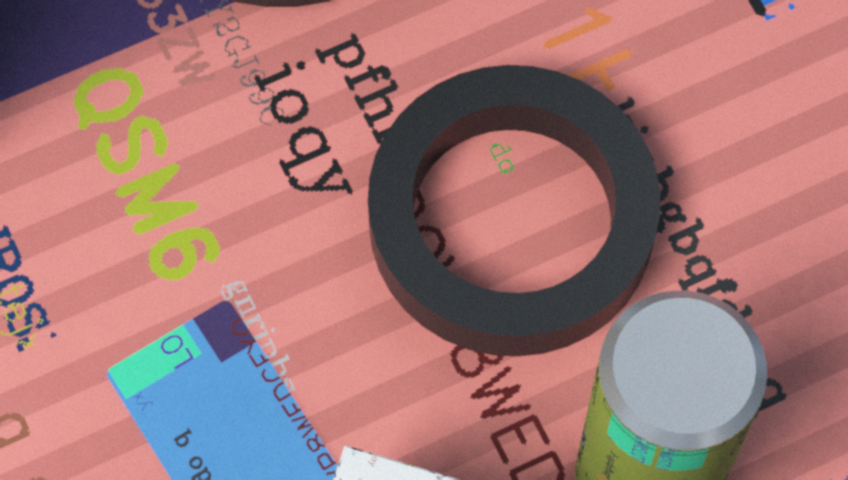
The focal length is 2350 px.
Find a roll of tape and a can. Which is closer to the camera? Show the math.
Roll of tape: at (548, 116), depth ≈ 89.7 cm
Can: at (672, 391), depth ≈ 73.6 cm
Compare the depths: 73.6 < 89.7
Closer to the camera: can
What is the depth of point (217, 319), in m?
0.886
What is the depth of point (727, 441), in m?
0.738
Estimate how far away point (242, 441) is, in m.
0.869
